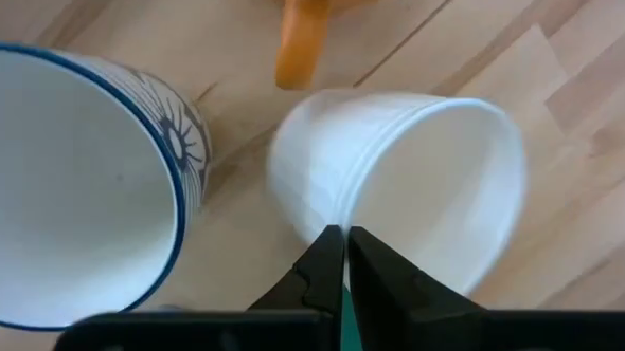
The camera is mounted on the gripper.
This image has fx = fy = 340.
Q1. Depth of the white cup at pixel (406, 178) from the viewer? Measure in inches.
A1. 6.1

Q2. What's the camera's distance to the spot at pixel (609, 195)? Measure in inches.
A2. 9.4

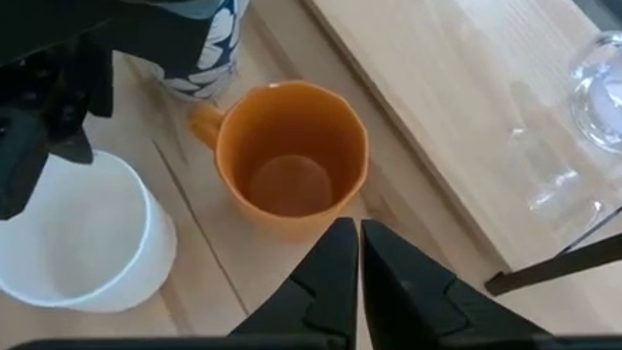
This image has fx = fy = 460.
Q3. Depth of the spot at pixel (144, 108) from the viewer? Measure in inches.
A3. 14.7

Q4. What's the camera's distance to the orange cup at pixel (292, 161)? Measure in inches.
A4. 14.1

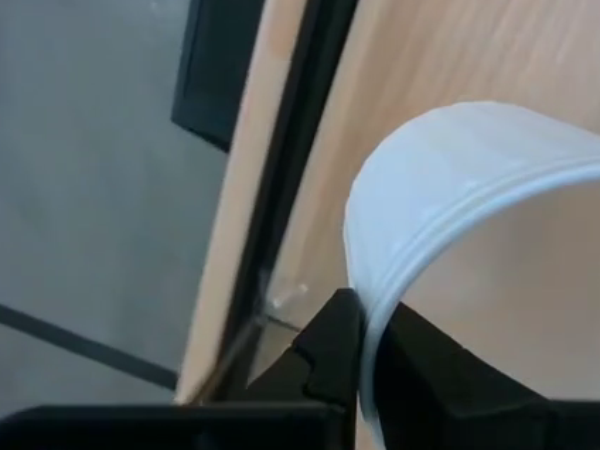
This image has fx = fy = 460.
Q5. Depth of the shelf plank at pixel (500, 55) from the viewer? Measure in inches.
A5. 6.3

Q6. What's the camera's distance to the spot at pixel (129, 321)? Measure in inches.
A6. 52.8

